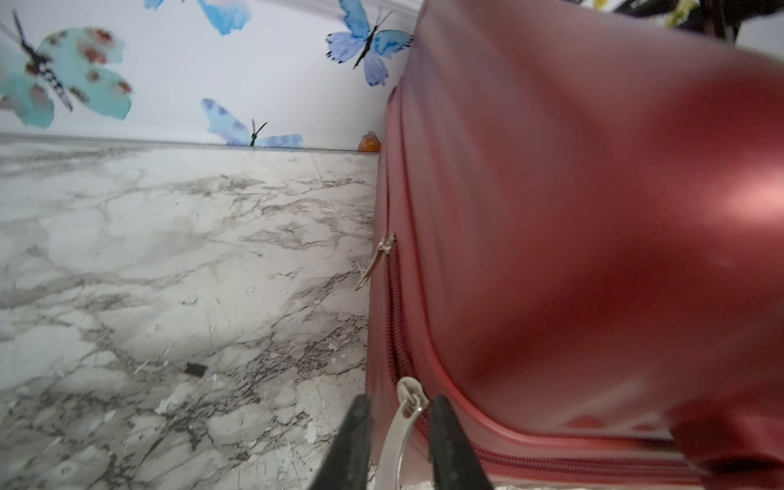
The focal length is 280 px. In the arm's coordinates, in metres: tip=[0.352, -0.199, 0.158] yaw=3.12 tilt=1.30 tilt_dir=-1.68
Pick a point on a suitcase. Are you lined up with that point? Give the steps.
Suitcase: pixel (513, 140)
Going straight down, the gripper lands at: (335, 484)
Error right in the image ≈ 0.027 m
Error up in the image ≈ 0.069 m
Image right, in the arm's axes = (cos(yaw), sin(yaw)) = (cos(3.12), sin(3.12)) = (-1.000, 0.022)
Image up, in the arm's axes = (-sin(yaw), cos(yaw)) = (-0.022, -1.000)
Move = error right × image right + error up × image up = 0.027 × (-1.000, 0.022) + 0.069 × (-0.022, -1.000) = (-0.029, -0.068) m
Target = tip + move = (0.352, -0.199) + (-0.029, -0.068) = (0.323, -0.267) m
Distance to move = √((-0.029)² + (-0.068)²) = 0.074 m
Lined up (within 0.02 m)? 0.074 ≥ 0.02, so no
